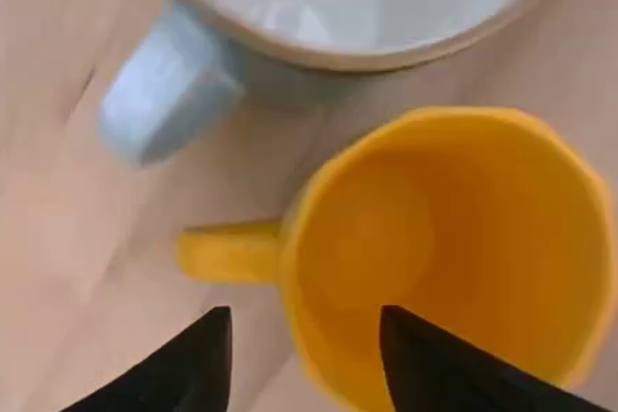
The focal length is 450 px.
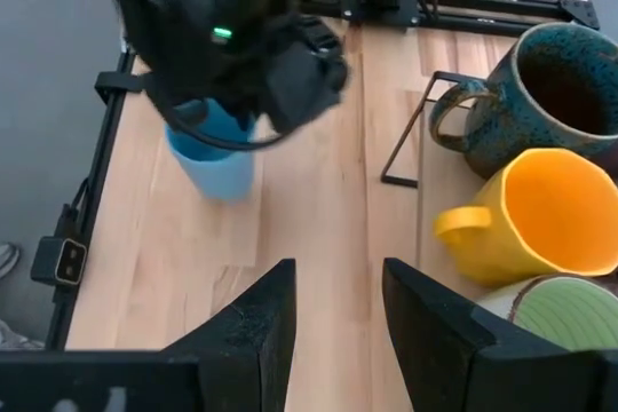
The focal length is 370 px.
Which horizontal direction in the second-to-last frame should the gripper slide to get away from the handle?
Right.
